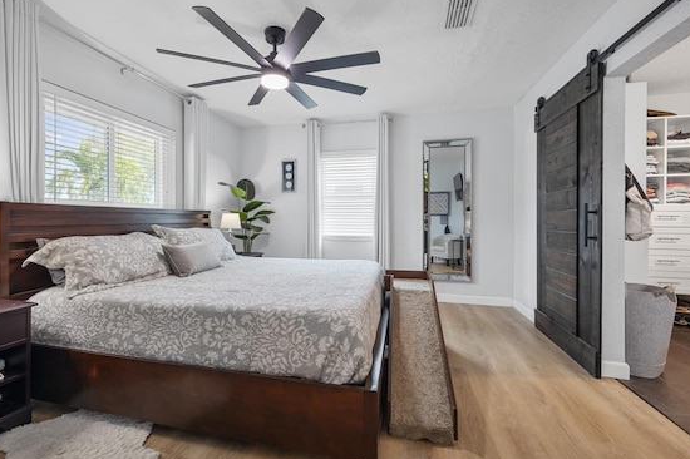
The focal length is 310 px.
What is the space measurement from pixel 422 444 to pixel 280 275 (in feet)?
4.71

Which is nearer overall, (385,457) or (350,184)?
(385,457)

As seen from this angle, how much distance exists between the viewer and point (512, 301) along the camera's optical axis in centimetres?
449

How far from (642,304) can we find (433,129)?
306 centimetres

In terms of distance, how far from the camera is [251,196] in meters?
5.02

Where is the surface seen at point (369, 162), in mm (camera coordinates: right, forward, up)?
(357, 4812, 1041)

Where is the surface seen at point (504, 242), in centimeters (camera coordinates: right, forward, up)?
(220, 452, -17)

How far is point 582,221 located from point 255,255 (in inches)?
143

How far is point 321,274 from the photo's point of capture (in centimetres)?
257

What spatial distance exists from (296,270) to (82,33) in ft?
8.71

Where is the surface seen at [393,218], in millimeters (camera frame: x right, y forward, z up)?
(705, 4763, 172)

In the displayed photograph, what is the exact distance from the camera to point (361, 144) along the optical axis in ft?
15.8

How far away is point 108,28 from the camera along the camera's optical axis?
7.75 feet

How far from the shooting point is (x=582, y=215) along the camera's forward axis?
2.73 meters

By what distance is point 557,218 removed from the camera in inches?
126

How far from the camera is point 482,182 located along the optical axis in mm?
4533

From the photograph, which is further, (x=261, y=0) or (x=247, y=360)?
(x=261, y=0)

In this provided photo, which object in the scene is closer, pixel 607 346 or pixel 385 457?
pixel 385 457

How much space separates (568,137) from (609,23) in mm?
887

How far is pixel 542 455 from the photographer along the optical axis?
66.6 inches

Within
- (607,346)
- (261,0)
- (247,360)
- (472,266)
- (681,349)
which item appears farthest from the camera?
(472,266)

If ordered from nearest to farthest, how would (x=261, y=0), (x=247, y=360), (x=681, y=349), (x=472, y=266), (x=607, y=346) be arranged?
(x=247, y=360)
(x=261, y=0)
(x=607, y=346)
(x=681, y=349)
(x=472, y=266)

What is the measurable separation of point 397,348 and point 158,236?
93.4 inches
